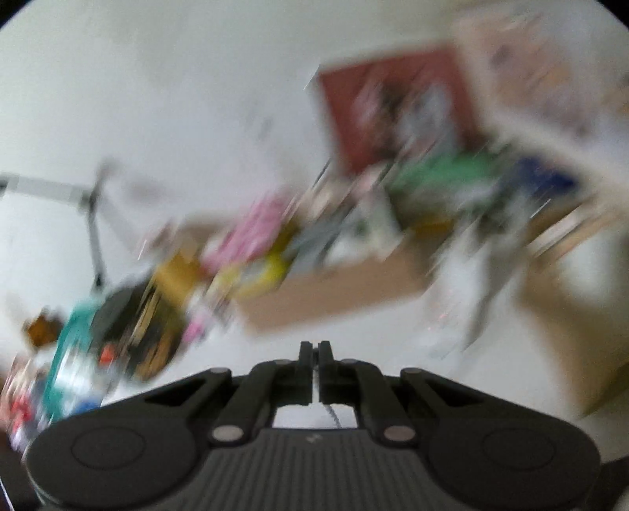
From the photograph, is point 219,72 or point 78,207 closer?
point 219,72

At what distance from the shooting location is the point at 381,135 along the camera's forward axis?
418mm

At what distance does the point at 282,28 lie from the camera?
0.332 meters

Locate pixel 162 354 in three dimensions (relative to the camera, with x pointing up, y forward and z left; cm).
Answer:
(-15.7, 52.9, 30.9)

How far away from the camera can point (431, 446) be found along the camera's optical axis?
0.049 metres

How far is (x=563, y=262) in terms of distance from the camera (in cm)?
18.8

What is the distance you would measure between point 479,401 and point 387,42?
1.600ft

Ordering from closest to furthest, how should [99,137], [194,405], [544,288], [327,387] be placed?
1. [194,405]
2. [327,387]
3. [544,288]
4. [99,137]

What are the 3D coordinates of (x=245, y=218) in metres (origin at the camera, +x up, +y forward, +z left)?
(0.089, 0.433, 0.105)

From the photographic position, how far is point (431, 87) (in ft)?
1.195

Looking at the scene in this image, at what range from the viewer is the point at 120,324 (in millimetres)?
493

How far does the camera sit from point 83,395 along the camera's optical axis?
54.6cm

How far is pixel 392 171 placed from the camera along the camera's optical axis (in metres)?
0.436

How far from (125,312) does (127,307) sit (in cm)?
1.1

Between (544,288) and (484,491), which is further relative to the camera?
(544,288)

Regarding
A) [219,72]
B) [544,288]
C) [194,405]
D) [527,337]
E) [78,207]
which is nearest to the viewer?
[194,405]

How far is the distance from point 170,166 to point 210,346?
14.06 inches

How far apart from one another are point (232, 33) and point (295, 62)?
0.389ft

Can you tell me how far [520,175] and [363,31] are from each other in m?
0.315

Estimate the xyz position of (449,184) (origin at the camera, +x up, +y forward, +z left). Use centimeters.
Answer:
(13.6, 38.6, -20.0)

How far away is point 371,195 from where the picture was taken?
299 mm

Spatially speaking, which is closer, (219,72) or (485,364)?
(485,364)

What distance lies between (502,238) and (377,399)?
0.447 meters
